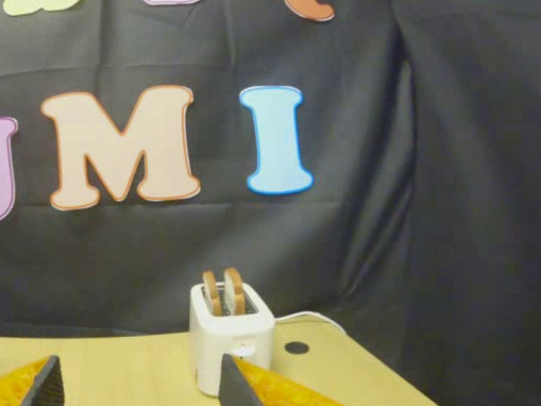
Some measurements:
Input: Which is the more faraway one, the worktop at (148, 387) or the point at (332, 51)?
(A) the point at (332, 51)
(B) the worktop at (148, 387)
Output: A
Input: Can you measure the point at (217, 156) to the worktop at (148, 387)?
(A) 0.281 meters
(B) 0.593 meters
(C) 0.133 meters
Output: B
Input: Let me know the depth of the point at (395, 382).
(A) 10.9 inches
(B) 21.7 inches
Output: B
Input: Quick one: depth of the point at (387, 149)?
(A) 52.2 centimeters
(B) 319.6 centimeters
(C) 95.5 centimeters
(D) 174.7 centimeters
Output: C
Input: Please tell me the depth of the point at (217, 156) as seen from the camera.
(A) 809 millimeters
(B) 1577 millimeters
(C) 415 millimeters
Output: A
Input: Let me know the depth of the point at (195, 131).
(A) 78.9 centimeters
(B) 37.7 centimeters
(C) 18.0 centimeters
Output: A
